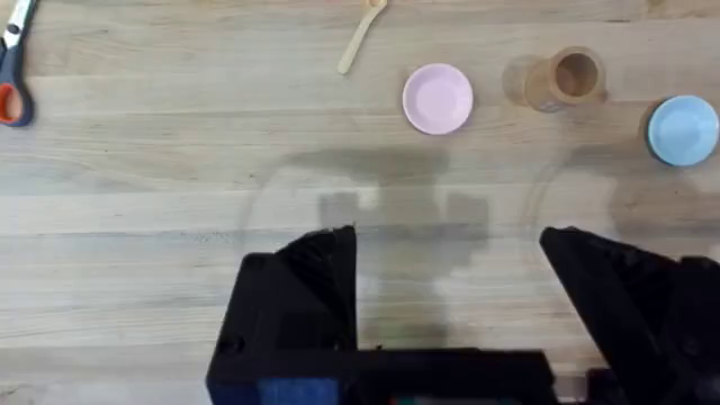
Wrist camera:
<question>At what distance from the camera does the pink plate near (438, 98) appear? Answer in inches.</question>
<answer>The depth is 18.4 inches.</answer>
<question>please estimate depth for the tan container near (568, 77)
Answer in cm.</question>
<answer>Maybe 45.1 centimeters.</answer>
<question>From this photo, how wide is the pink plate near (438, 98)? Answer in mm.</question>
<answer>80 millimeters wide.</answer>
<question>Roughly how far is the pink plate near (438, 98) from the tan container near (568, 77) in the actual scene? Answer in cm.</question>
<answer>Somewhere around 14.3 centimeters.</answer>
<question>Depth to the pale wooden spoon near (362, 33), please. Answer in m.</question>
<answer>I'd estimate 0.467 meters.</answer>
